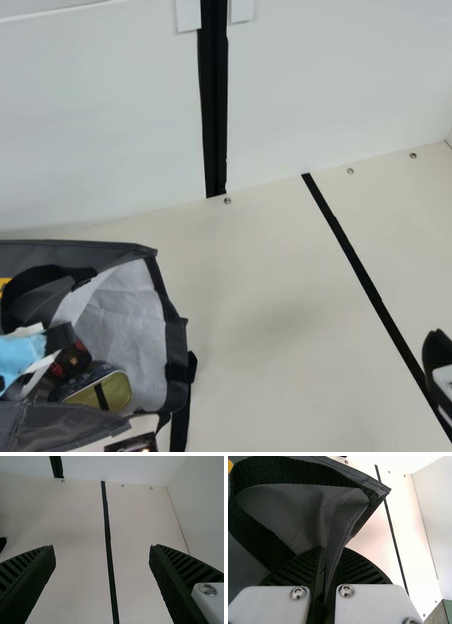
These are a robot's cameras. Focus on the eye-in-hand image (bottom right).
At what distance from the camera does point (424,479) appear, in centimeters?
70.6 cm
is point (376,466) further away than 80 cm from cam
no
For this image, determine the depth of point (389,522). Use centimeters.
56.7 cm
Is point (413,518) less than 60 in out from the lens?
yes
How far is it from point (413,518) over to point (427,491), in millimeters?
170 mm
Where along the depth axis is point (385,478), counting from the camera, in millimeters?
597 mm
